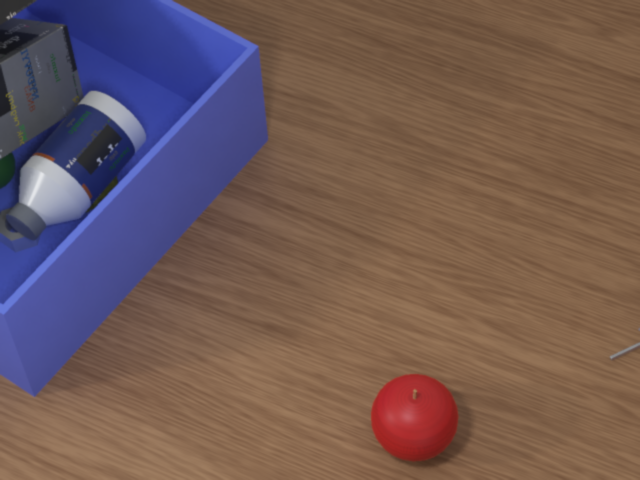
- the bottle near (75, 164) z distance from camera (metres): 1.28
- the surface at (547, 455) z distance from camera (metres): 1.21
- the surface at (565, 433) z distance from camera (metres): 1.22
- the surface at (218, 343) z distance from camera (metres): 1.27
